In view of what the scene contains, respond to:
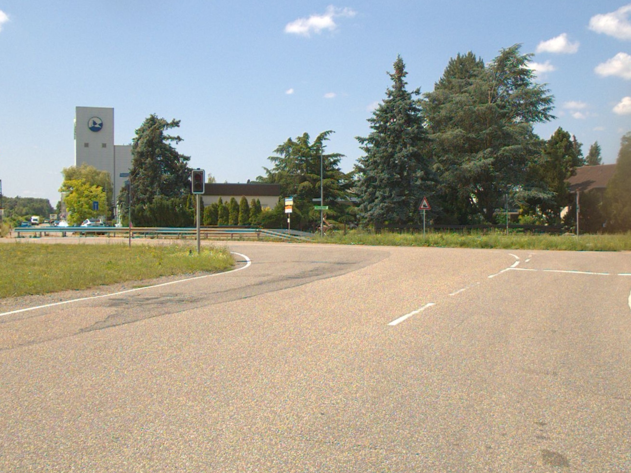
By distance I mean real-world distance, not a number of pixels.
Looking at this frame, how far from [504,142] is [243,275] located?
175 feet

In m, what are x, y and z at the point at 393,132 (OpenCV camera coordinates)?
(6.59, -8.37, 65.71)

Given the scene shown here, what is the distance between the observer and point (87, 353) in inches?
330

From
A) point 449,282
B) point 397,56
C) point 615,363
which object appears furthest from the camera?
point 397,56

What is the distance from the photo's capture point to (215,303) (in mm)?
13264

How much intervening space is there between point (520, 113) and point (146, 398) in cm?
7054

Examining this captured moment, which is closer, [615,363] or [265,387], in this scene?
[265,387]

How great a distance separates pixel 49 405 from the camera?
20.0ft

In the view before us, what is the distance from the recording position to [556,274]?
20.2 m

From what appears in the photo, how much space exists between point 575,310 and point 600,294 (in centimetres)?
303

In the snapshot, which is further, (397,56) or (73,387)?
(397,56)

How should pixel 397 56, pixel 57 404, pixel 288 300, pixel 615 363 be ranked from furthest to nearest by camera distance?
pixel 397 56, pixel 288 300, pixel 615 363, pixel 57 404

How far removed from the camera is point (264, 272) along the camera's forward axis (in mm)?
20387

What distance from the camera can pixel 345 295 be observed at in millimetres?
14758

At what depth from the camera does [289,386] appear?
6.95 metres

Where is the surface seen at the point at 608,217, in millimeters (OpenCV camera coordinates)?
(27088, -1632, 71802)

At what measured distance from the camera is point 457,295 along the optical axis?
1493cm

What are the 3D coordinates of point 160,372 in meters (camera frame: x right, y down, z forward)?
(-1.48, 1.23, 7.44)

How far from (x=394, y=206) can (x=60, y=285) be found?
50296mm

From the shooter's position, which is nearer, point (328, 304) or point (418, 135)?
point (328, 304)

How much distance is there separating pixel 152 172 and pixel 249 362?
201ft

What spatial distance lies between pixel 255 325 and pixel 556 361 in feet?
13.5

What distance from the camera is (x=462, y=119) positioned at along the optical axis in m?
71.0
